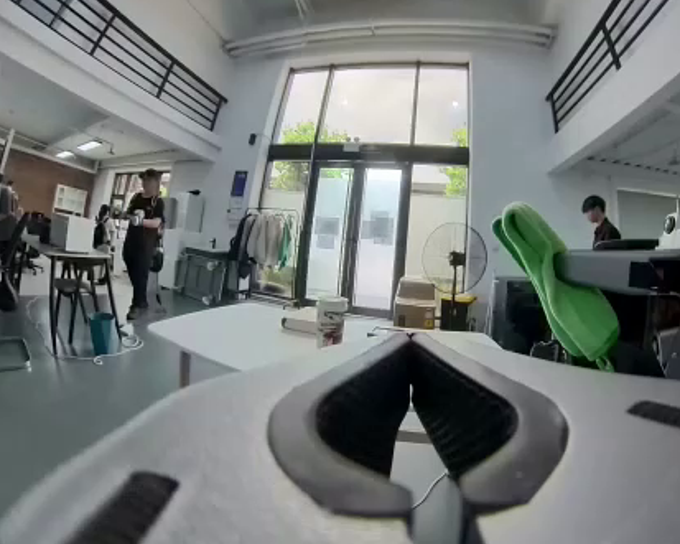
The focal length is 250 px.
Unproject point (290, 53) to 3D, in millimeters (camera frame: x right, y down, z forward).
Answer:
(-1253, -4157, 3827)

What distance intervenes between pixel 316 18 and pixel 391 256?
4.747 metres

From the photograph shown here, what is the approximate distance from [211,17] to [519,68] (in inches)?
228.33

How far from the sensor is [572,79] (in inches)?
66.27

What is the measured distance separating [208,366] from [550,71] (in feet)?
17.214

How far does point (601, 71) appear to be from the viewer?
45.72 inches

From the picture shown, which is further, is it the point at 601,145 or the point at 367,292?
the point at 367,292

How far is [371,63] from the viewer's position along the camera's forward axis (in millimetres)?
3594

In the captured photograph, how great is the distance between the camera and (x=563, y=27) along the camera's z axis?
1481 mm

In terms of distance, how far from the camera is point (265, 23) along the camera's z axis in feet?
12.318

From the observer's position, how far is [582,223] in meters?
2.433

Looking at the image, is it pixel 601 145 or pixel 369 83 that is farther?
pixel 369 83

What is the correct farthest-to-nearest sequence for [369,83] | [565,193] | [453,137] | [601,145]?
[369,83]
[453,137]
[565,193]
[601,145]

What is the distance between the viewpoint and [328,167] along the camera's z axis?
4007 millimetres

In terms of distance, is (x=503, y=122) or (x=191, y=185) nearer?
(x=503, y=122)

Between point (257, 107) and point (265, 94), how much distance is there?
0.993 feet

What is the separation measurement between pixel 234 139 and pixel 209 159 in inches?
23.31

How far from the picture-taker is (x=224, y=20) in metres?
3.347

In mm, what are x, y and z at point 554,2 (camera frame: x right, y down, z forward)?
(2992, -3955, 1365)

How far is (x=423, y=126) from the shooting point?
3.392m

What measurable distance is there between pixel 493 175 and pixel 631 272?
3645 mm

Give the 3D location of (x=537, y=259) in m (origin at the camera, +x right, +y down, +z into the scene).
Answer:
(0.160, -0.003, 0.165)

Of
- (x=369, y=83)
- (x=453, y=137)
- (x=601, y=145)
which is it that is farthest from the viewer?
(x=369, y=83)
